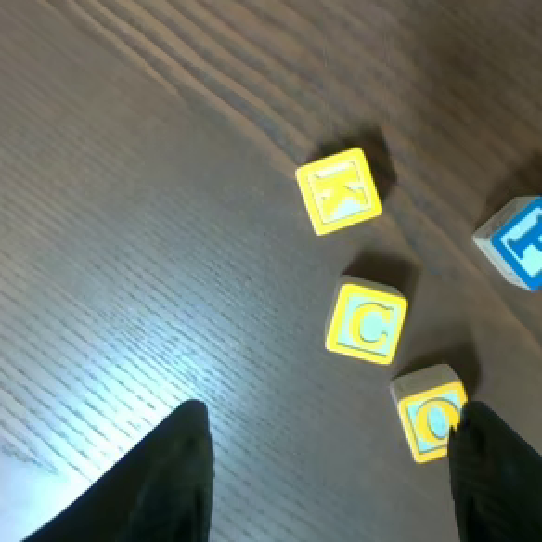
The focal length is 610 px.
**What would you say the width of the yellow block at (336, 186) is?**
approximately 0.03 m

